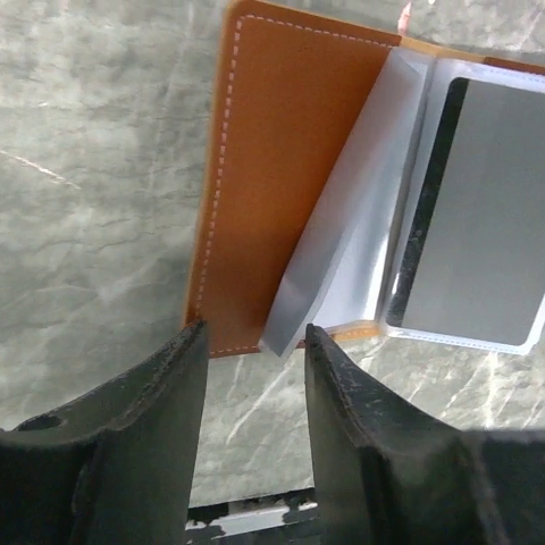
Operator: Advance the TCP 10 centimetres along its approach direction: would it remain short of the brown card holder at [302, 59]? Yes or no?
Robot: no
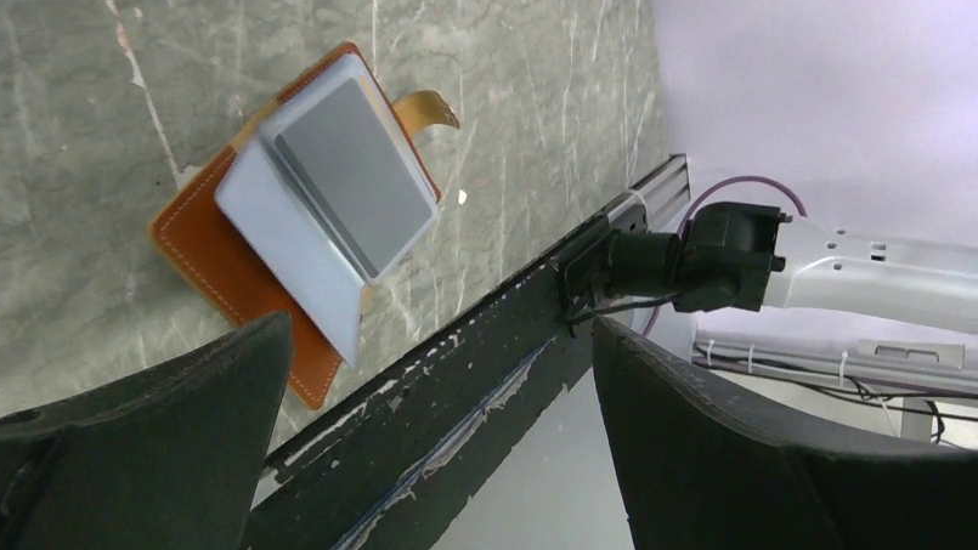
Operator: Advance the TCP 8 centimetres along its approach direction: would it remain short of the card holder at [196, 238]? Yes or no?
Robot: no
